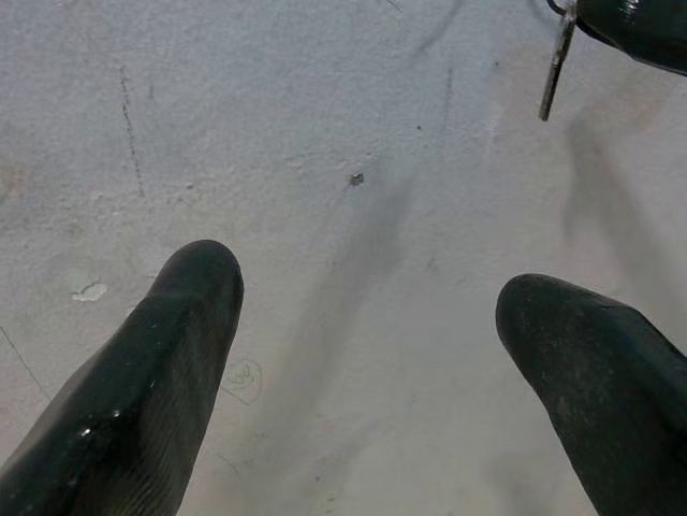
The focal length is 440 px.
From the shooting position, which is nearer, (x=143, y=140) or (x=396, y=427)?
(x=143, y=140)

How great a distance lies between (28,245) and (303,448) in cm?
22.9

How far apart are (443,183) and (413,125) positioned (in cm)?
4.0

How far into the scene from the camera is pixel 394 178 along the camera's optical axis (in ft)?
0.768

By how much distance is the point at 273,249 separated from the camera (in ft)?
0.769

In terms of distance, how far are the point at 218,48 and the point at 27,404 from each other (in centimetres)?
21.4

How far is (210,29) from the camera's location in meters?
0.173

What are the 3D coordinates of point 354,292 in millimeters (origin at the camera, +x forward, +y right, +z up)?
(266, 5, -22)

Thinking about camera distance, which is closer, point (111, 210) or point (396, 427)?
point (111, 210)

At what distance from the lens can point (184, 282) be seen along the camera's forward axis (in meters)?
0.080

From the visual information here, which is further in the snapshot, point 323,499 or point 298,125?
point 323,499

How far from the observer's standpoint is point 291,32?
0.183 metres

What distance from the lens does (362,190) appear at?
0.232m

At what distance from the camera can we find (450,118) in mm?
225

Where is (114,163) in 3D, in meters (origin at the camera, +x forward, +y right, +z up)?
(0.188, -0.100, 0.040)

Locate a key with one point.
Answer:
(556,65)

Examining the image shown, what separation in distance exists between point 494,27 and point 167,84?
151 millimetres

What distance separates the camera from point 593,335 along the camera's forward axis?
0.072 meters
